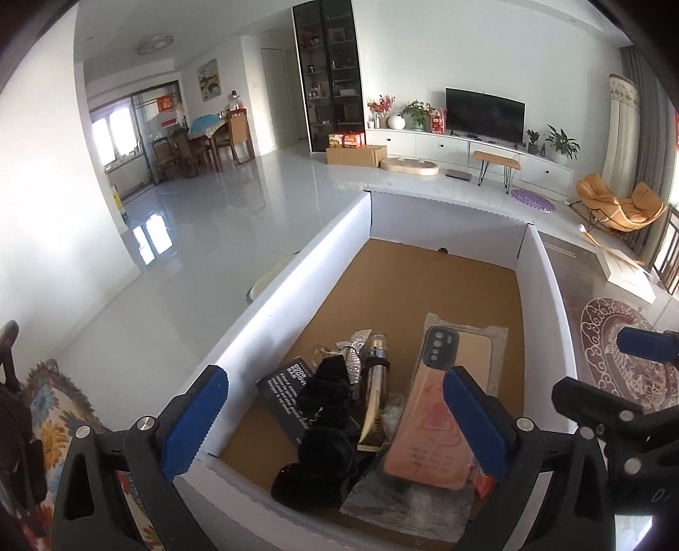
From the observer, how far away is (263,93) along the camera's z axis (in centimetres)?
344.5

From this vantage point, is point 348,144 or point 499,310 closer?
point 499,310

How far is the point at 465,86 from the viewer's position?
7.619ft

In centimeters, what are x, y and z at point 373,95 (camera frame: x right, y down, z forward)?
(59.3, -288.0, 305.5)

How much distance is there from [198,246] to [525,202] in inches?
136.03

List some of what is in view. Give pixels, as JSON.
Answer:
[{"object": "white box", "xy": [297, 293]}, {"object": "black printed card", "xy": [282, 392]}, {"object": "gold-capped cosmetic tube", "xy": [374, 403]}, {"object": "bagged phone case", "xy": [443, 409]}]

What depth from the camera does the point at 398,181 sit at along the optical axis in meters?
2.776

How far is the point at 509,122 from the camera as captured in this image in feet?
7.487

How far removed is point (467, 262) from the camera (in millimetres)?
463

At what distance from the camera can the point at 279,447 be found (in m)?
0.240

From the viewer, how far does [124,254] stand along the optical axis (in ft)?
6.345

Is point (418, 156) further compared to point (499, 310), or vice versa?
point (418, 156)

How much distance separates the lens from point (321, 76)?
3.103 metres

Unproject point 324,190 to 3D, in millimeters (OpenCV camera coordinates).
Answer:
(-95, -1075, 2690)

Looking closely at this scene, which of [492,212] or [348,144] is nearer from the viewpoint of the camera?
[492,212]

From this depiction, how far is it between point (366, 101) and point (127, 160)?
435.9 centimetres

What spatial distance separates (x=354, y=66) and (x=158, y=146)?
3749 millimetres

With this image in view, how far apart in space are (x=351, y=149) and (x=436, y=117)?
1.329 m
